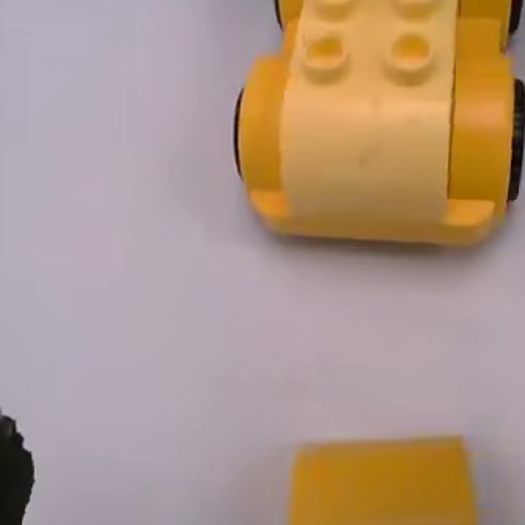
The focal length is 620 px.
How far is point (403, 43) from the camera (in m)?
0.118
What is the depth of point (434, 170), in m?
0.116
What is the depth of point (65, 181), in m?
0.169
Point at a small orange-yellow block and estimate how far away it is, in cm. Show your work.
Pixel: (381, 500)
Edges: (288, 519), (477, 519)
Apparent span = 477 − 288 = 189 px
Real span ≈ 3.1 cm
Distance from the camera = focal length × real span ÷ apparent span = 620 × 3.1 ÷ 189 = 10.2 cm
